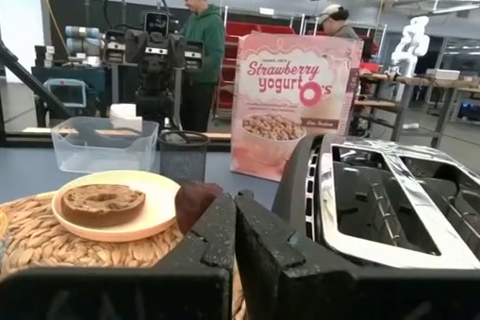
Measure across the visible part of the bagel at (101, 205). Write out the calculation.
True size: about 10.5 cm
Edges: (61, 205), (143, 205)
Apparent size = 143 - 61 = 82 px
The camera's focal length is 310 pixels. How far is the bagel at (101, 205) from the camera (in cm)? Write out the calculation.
Depth = focal length * true size / apparent size = 310 * 10.5 / 82 = 39.7 cm
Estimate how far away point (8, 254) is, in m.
0.335
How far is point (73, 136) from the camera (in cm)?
65.5
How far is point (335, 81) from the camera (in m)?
0.513
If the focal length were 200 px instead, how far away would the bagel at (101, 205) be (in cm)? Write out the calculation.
Depth = focal length * true size / apparent size = 200 * 10.5 / 82 = 25.6 cm
